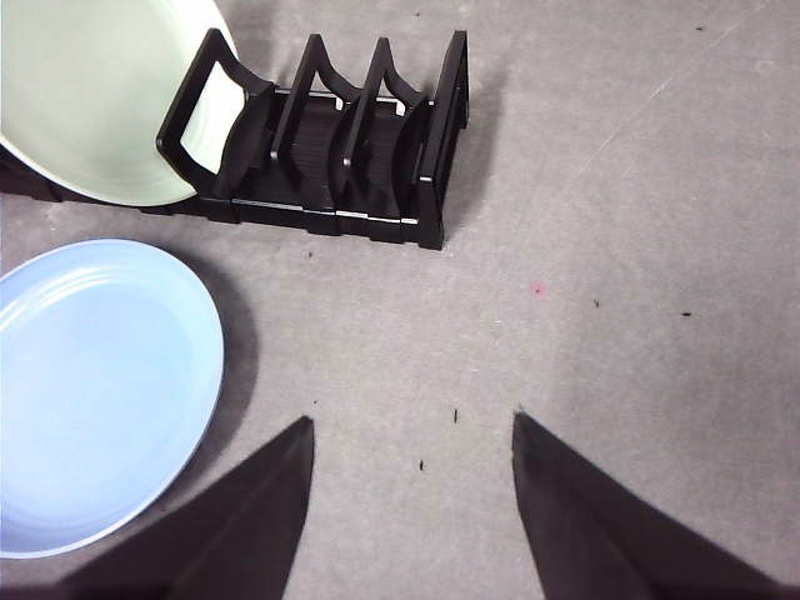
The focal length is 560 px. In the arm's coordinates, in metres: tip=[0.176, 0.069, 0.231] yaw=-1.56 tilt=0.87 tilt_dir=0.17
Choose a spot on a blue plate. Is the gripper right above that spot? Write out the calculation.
Blue plate: at (113, 331)
Spot straight below the gripper: (478, 533)
Error right in the image ≈ -0.233 m
Error up in the image ≈ 0.122 m
Image right, in the arm's axes = (cos(yaw), sin(yaw)) = (cos(-1.56), sin(-1.56)) = (0.011, -1.000)
Image up, in the arm's axes = (-sin(yaw), cos(yaw)) = (1.000, 0.011)
Move = error right × image right + error up × image up = -0.233 × (0.011, -1.000) + 0.122 × (1.000, 0.011) = (0.119, 0.234) m
Target = tip + move = (0.176, 0.069) + (0.119, 0.234) = (0.295, 0.303) m
Distance to move = √(0.119² + 0.234²) = 0.263 m
Lined up (within 0.02 m)? 0.263 ≥ 0.02, so no
